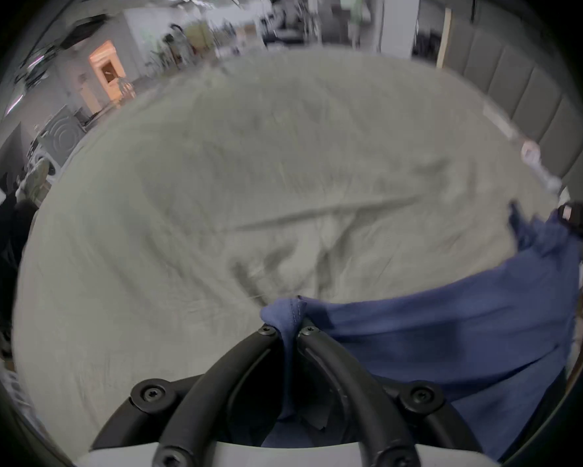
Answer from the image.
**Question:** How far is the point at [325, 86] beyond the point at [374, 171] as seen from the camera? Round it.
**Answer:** 10 cm

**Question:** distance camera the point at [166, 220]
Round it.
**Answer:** 15 cm

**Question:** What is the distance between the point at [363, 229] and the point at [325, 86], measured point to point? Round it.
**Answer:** 28 cm

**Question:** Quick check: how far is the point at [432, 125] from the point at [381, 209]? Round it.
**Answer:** 23 cm

